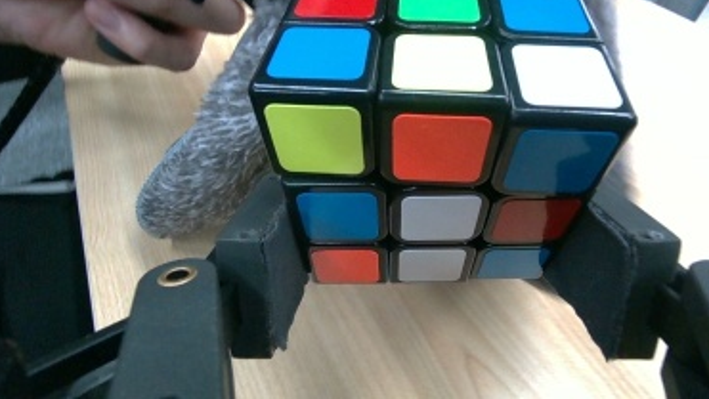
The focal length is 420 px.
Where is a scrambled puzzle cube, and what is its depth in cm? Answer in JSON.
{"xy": [446, 115], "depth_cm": 6.4}
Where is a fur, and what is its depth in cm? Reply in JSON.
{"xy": [197, 186], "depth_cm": 16.1}
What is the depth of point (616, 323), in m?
0.072
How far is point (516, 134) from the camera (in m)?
0.065
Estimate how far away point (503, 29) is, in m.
0.074
